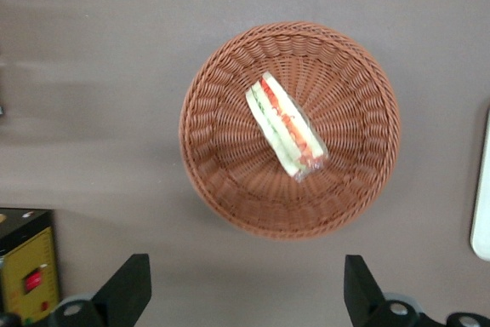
From the wrist camera view, is the basket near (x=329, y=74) on the gripper's left side? Write 1 for yes and 0 for no. Answer: 0
What is the projected distance from the fingertips to the basket along the approach direction? Measure in mm. Digits only. Answer: 319
up or down in the picture so the gripper points at the basket Answer: up
